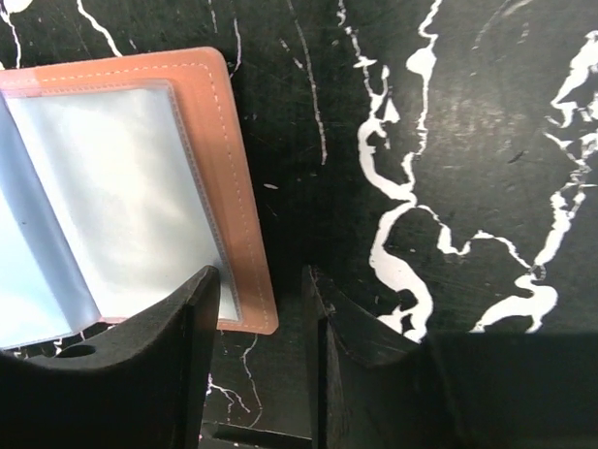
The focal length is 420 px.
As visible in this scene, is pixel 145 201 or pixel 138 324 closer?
pixel 138 324

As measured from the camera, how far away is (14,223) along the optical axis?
13.7 centimetres

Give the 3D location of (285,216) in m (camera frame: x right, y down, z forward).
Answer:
(-0.005, -0.003, 0.143)

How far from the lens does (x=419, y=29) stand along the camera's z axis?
0.110 metres

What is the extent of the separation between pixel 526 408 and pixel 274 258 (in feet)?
0.407

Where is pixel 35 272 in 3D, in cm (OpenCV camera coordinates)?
(-9.6, 1.8, 14.7)

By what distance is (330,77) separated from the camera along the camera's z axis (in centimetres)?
11.8

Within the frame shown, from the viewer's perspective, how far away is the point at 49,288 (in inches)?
5.95

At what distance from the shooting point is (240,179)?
0.134 metres

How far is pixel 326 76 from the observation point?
11.8 cm

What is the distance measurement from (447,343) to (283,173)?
105mm

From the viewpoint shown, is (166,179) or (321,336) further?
(166,179)

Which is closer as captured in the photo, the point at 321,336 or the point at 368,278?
the point at 321,336

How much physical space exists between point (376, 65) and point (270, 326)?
10.4 cm

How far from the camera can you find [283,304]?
16.3 centimetres

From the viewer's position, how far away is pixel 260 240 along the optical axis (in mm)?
145

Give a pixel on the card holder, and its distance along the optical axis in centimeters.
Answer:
(232, 134), 12.7 centimeters

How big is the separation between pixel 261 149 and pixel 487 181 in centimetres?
6.9
